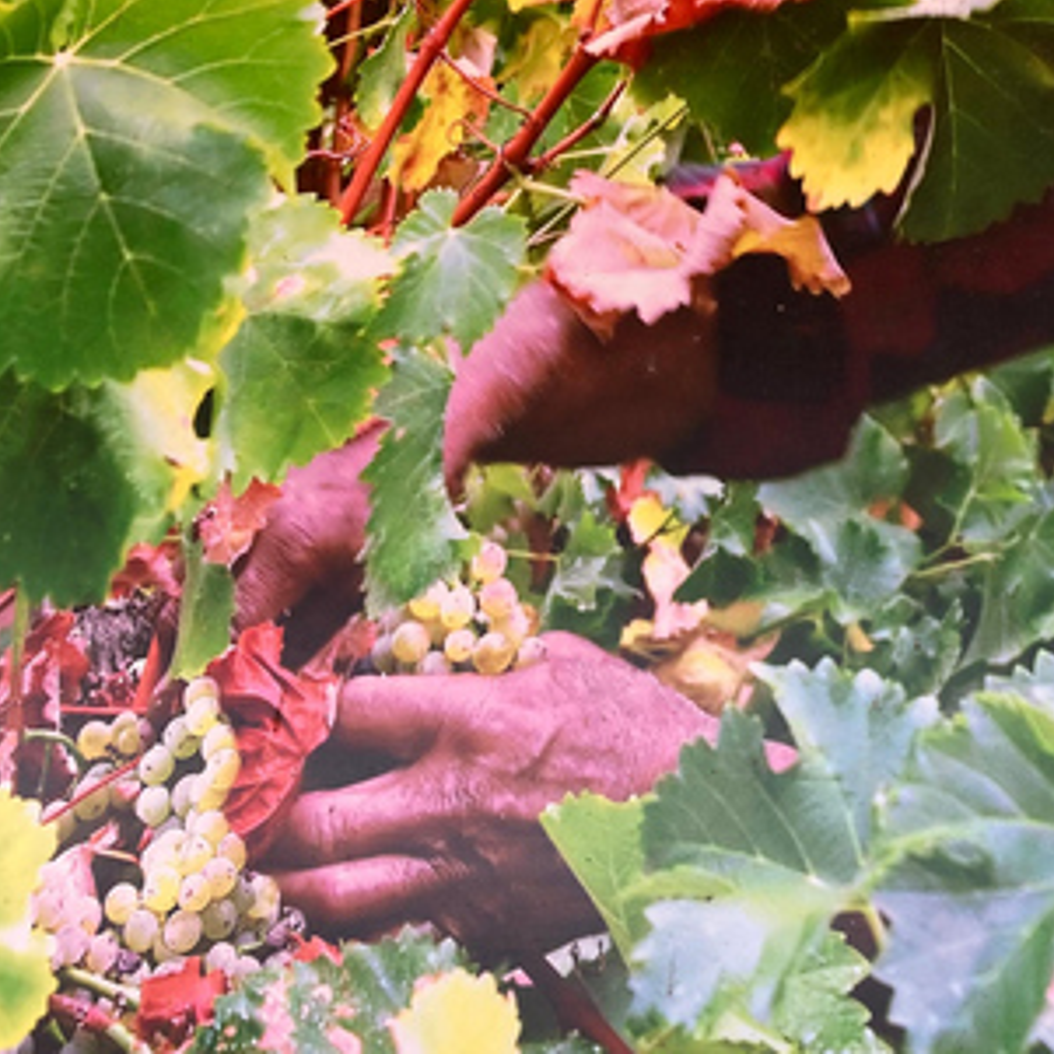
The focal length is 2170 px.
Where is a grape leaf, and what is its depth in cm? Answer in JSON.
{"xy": [747, 877], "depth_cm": 74.2}
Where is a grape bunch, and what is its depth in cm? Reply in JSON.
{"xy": [155, 849], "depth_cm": 89.9}
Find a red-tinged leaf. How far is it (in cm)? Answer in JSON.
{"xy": [674, 246], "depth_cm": 81.5}
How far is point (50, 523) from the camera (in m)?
0.804
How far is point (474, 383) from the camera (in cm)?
85.6
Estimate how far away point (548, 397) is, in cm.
84.4
